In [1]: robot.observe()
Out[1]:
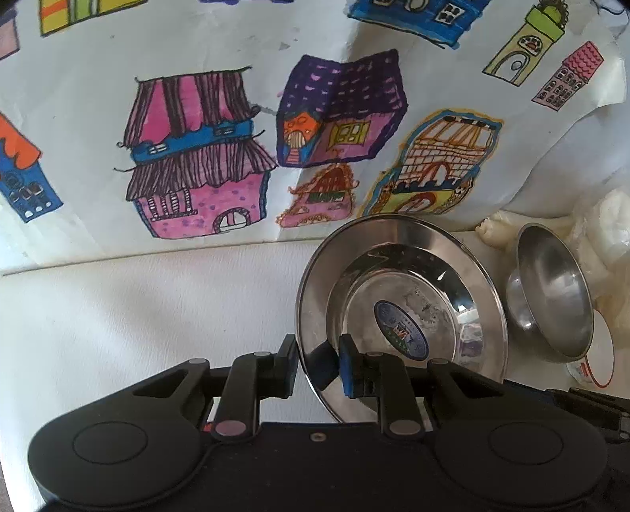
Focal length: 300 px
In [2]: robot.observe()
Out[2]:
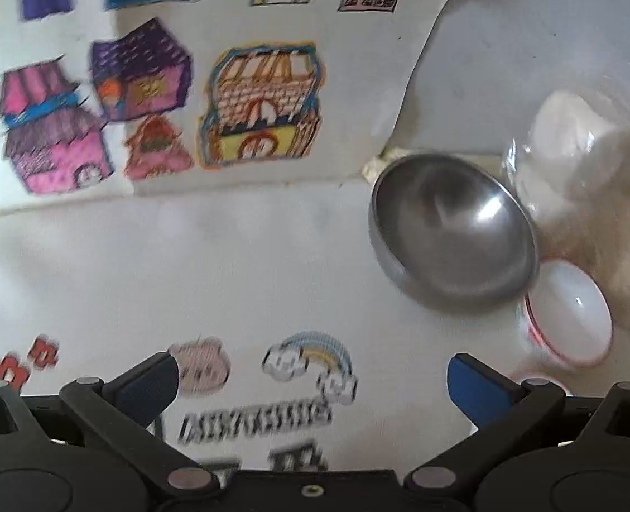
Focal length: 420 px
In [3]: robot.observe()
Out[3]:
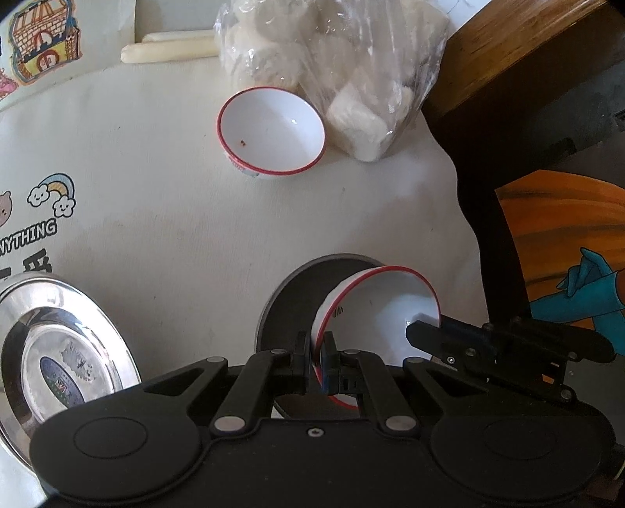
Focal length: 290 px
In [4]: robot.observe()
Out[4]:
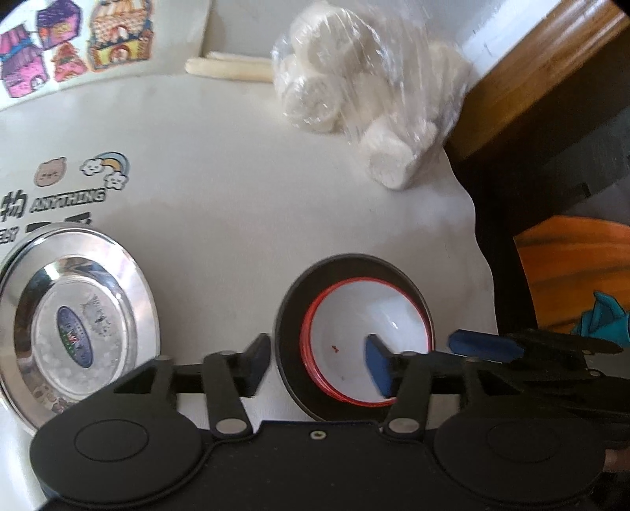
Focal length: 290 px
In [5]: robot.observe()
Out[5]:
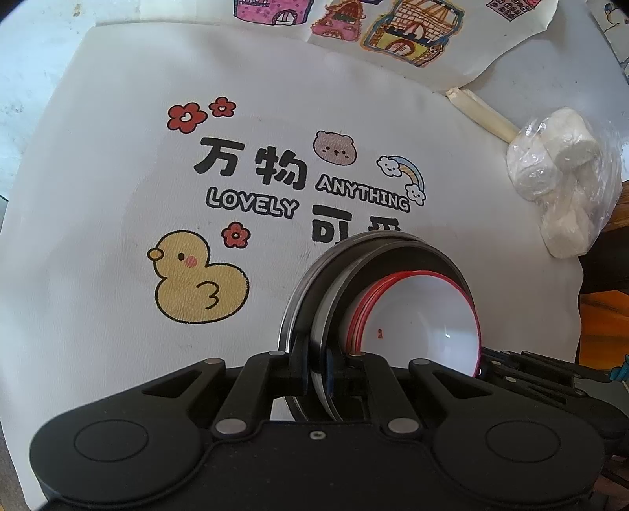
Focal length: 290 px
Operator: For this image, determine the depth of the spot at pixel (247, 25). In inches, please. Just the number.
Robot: 8.4
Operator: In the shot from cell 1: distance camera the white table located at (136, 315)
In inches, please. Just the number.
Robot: 6.1
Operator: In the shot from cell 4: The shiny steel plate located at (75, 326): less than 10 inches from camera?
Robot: Yes.
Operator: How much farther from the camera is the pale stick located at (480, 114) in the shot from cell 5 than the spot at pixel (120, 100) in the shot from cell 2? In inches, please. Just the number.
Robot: 2.9
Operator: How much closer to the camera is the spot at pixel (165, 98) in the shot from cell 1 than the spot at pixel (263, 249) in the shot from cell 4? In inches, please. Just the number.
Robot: 6.0
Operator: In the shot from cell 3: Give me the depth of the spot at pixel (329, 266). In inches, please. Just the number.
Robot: 7.5
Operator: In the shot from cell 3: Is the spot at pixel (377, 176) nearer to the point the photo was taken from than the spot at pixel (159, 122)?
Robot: No.
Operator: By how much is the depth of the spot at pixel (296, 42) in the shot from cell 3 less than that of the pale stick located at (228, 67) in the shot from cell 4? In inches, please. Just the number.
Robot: 3.4
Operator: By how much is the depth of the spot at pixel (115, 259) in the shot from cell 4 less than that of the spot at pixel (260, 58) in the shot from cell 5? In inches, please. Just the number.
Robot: 1.9
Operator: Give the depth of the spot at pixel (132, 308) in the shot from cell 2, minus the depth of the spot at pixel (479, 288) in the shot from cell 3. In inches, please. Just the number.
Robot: -2.7
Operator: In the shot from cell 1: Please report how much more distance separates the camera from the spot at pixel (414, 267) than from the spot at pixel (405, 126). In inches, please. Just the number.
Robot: 2.3
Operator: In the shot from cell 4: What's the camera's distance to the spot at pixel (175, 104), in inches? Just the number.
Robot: 9.9
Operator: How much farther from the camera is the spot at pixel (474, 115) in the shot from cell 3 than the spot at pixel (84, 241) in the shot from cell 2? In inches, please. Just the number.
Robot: 2.3
